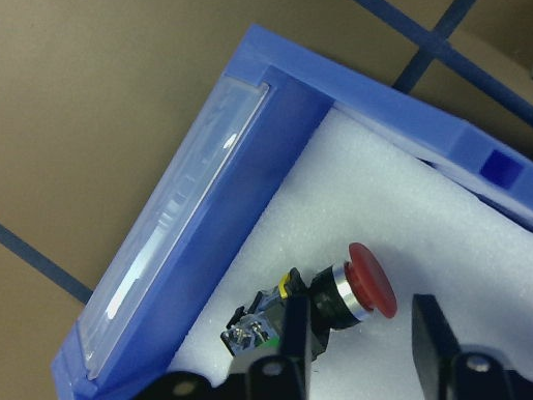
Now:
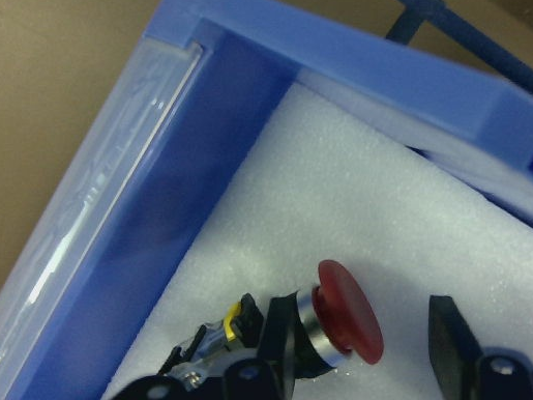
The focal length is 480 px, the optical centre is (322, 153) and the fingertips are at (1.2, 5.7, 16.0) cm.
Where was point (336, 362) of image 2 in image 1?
[362, 316]
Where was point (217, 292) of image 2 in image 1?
[271, 267]
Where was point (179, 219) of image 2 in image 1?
[243, 213]
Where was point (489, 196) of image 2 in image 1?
[481, 197]
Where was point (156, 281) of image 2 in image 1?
[224, 258]
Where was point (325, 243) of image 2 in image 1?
[354, 230]
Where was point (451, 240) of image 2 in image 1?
[451, 231]
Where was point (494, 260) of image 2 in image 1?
[485, 247]
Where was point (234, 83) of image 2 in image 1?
[289, 110]
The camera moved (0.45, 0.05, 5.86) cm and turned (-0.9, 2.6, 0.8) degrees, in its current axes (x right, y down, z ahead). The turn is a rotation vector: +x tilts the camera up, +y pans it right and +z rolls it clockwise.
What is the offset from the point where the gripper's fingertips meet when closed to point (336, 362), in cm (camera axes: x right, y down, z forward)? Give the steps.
Match in image 1: (362, 316)
Lens distortion: small
Corrected for the turn = (362, 316) rotated by (0.9, -2.6, -0.8) degrees = (342, 307)
Parallax in y = 307 − 362 = -55 px
Pixels from centre = 307 − 153 = 154 px
Depth = (focal length × move down − pixels from centre × move ahead) / parallax = (480 × 0.05 − 154 × 5.86) / (-55) = (24 − 902.44) / (-55) = -878.44 / (-55) = 16.0 cm
Right of the camera = (x − centre x) × depth / focal length = (336 − 322) × 16.0 / 480 = 0.5 cm
Down from the camera = (y − centre y) × depth / focal length = (362 − 153) × 16.0 / 480 = 7.0 cm
From the fingertips = (right, down, depth) − fingertips = (0.5, 7.0, 16.0) − (1.2, 5.7, 16.0) = (-0.7, 1.3, 0.0) cm
Would closing now pinch that exact spot? maybe
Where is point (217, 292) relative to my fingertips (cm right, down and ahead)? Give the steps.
Match in image 1: (271, 267)
Lens distortion: small
Corrected for the turn = (271, 267) rotated by (0.9, -2.6, -0.8) degrees = (251, 261)
Parallax in x = 251 − 217 = 34 px
Pixels from centre = 251 − 322 = -71 px
Depth = (focal length × move right − pixels from centre × move ahead) / parallax = (480 × 0.45 − (-71) × 5.86) / 34 = (216 − (-416.06)) / 34 = 632.06 / 34 = 18.6 cm
Right of the camera = (x − centre x) × depth / focal length = (217 − 322) × 18.6 / 480 = -4.1 cm
Down from the camera = (y − centre y) × depth / focal length = (292 − 153) × 18.6 / 480 = 5.4 cm
From the fingertips = (right, down, depth) − fingertips = (-4.1, 5.4, 18.6) − (1.2, 5.7, 16.0) = (-5.3, -0.3, 2.6) cm
Would closing now pinch that exact spot? no
